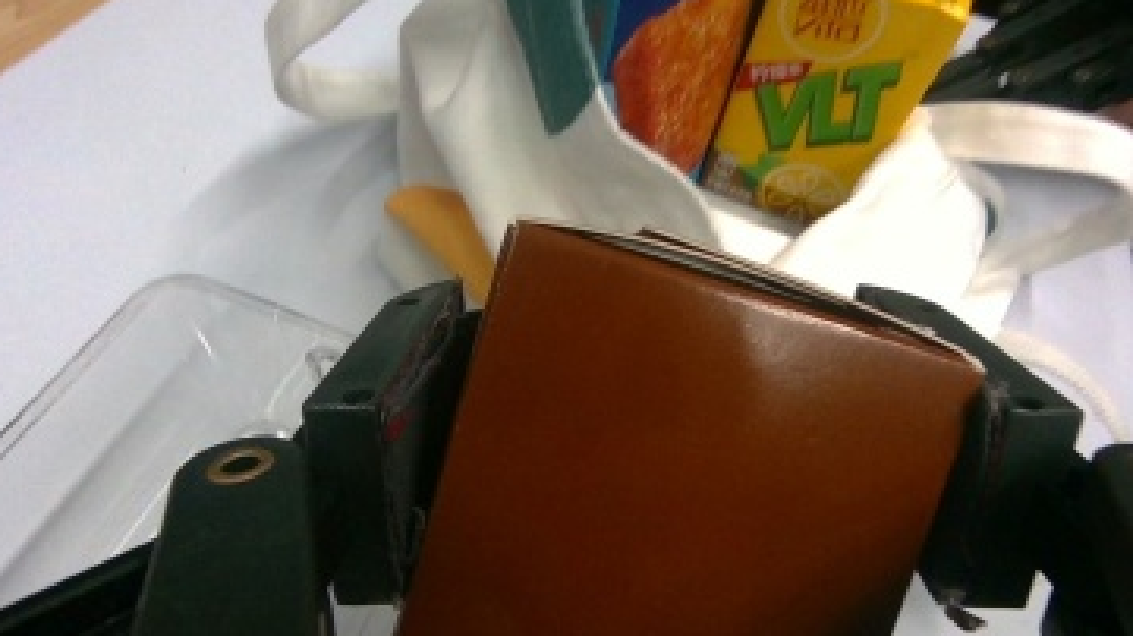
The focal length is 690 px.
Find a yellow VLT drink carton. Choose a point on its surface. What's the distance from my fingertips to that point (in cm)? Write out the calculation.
Where the fingertips would meet: at (653, 360), depth ≈ 11.4 cm
Yellow VLT drink carton: at (867, 7), depth ≈ 22.3 cm
Forward = object depth - fingertip depth = 22.3 - 11.4 = 10.9 cm
Right of the fingertips ≈ 8.0 cm
Down from the fingertips ≈ -10.9 cm
Total distance = √(forward² + right² + down²) = √(10.9² + 8.0² + (-10.9)²) = 17.4 cm
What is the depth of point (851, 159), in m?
0.266
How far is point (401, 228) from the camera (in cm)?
22.7
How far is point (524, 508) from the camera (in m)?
0.079
